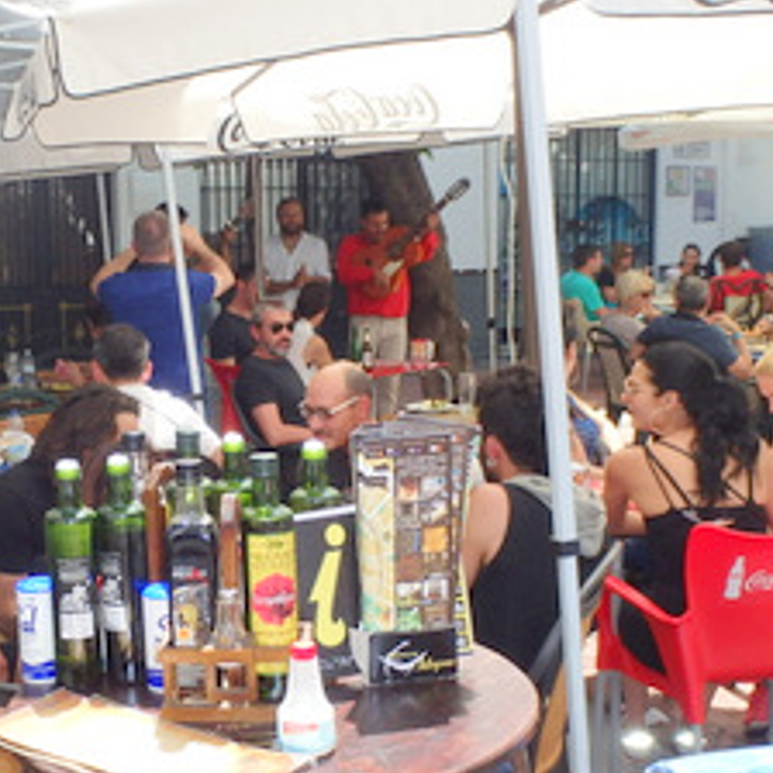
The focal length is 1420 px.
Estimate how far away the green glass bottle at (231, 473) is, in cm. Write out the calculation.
Opposite edges: (238, 431), (240, 506)
Actual span ≈ 15.5 cm
Span in the image = √((240 - 238)² + (506 - 431)²) = 75 px
Distance = focal length × actual span / span in the image = 1420 × 15.5 / 75 = 293.5 cm
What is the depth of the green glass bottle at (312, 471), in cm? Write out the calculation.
Opposite edges: (315, 438), (315, 510)
Actual span ≈ 14.9 cm
Span in the image = 510 - 438 = 72 px
Distance = focal length × actual span / span in the image = 1420 × 14.9 / 72 = 293.9 cm
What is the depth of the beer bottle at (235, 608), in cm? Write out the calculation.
Opposite edges: (220, 491), (238, 701)
Actual span ≈ 39.0 cm
Span in the image = √((238 - 220)² + (701 - 491)²) = 211 px
Distance = focal length × actual span / span in the image = 1420 × 39.0 / 211 = 262.5 cm
